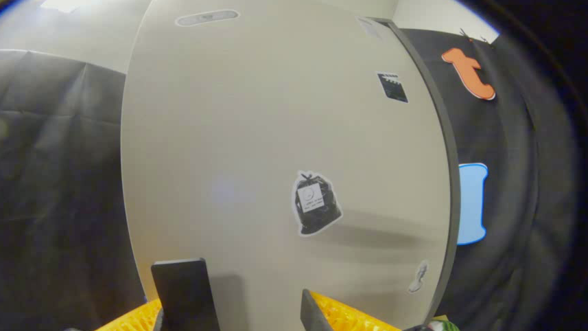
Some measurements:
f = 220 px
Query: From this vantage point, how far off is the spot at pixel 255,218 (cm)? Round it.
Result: The spot at pixel 255,218 has a depth from the camera of 15cm.
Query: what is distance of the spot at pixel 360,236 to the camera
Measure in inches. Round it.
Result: The z-distance from the camera to the spot at pixel 360,236 is 6in.
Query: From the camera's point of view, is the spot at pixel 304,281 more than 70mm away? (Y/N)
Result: Y
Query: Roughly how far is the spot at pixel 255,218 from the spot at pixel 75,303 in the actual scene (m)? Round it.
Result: The straight-line distance between the spot at pixel 255,218 and the spot at pixel 75,303 is 0.81m.
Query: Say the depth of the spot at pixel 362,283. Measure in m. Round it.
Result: The estimated depth of the spot at pixel 362,283 from the camera is 0.15m.
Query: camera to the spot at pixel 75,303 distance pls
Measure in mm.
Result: From the viewpoint of this photo, the spot at pixel 75,303 is 315mm away.
